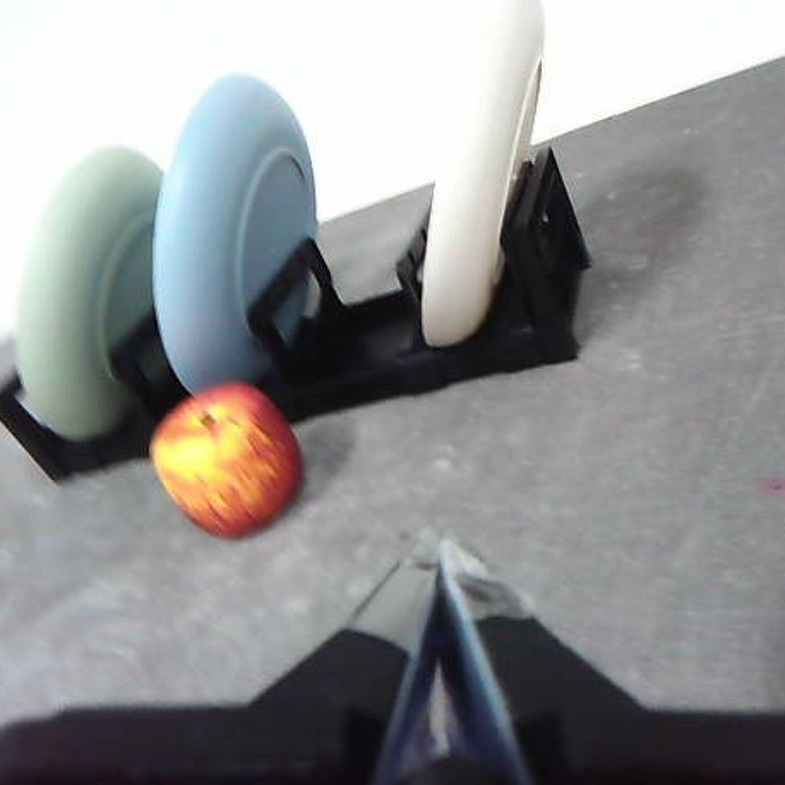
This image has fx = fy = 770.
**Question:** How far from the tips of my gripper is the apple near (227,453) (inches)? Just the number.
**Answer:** 10.3

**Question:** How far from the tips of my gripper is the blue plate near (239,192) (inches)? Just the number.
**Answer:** 12.4

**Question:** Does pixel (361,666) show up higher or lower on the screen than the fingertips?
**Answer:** lower

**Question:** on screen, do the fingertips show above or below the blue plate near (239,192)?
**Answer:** below

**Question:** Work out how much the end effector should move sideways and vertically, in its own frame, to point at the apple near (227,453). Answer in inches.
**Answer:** left: 4.0, down: 3.3

